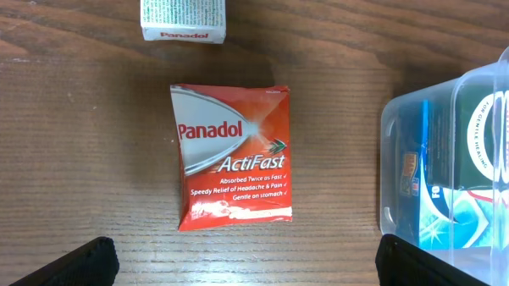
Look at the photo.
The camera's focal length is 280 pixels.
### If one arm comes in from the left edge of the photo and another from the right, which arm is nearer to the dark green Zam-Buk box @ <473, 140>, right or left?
Right

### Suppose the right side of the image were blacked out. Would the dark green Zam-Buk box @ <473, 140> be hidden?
Yes

